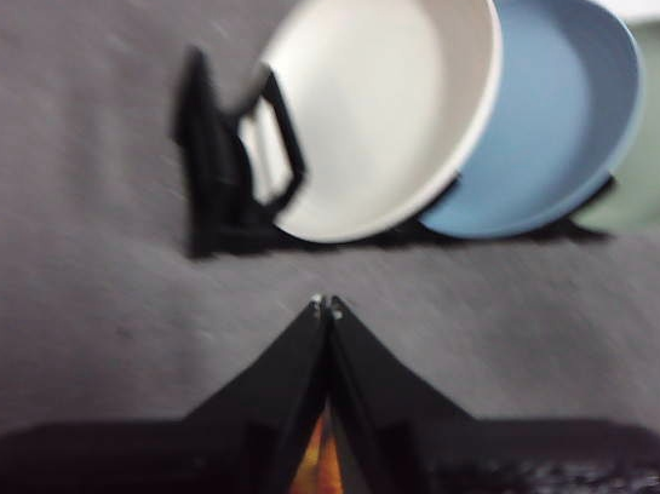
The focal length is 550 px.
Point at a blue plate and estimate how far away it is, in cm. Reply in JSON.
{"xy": [566, 115], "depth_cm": 39.9}
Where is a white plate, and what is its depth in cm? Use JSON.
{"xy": [385, 58], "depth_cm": 38.7}
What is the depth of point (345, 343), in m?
0.104
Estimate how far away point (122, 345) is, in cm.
30.7
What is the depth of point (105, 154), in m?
0.388
